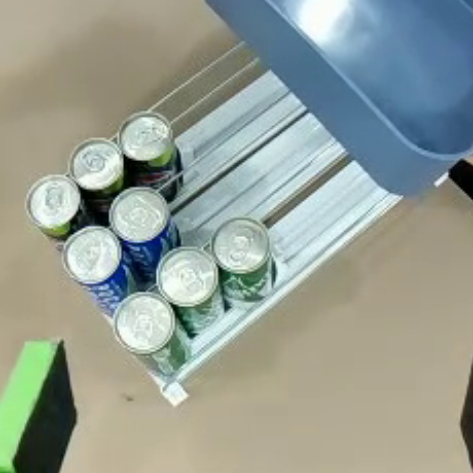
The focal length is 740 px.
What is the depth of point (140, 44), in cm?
87.8
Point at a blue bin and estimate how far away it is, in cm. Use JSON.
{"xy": [393, 13], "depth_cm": 64.3}
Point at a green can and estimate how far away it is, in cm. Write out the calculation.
Location: (243, 249)
Opposite edges: (218, 267), (272, 255)
Size in pixels = sqrt((272 - 218)^2 + (267 - 255)^2) = 55 px
Actual size ≈ 4.7 cm
Depth = focal length * actual size / size in pixels = 740 * 4.7 / 55 = 63.2 cm
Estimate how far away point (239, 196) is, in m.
0.785
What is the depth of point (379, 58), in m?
0.625
